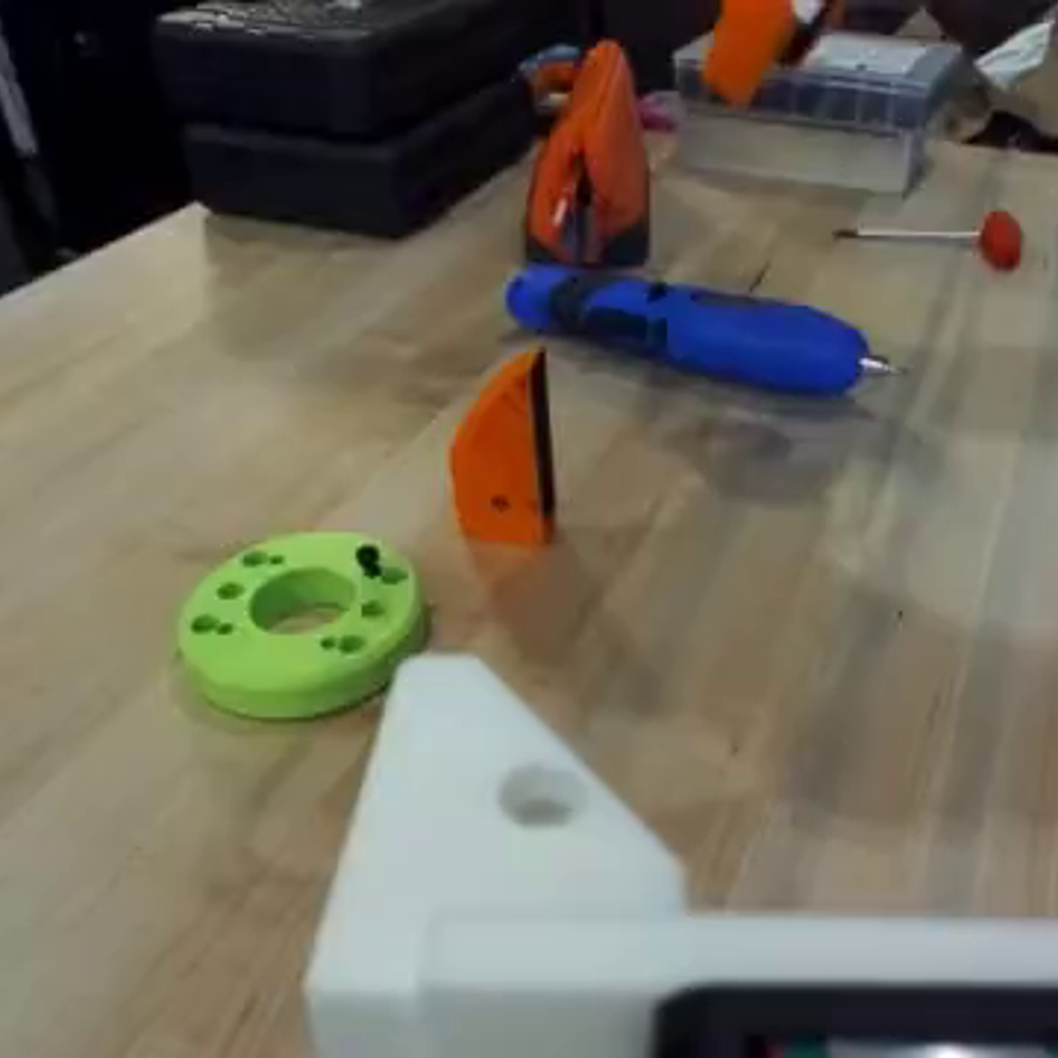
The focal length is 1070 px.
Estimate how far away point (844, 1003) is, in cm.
9.7
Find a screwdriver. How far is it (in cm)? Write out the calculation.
Position in the image: (780, 348)
Endpoints: (507, 301), (890, 365)
Size in the image = sqrt((890 - 507)^2 + (365 - 301)^2) = 388 px
Physical size ≈ 21.6 cm
Distance = focal length * physical size / size in the image = 1070 * 21.6 / 388 = 59.6 cm
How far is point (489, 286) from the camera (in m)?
0.672
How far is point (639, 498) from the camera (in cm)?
49.4
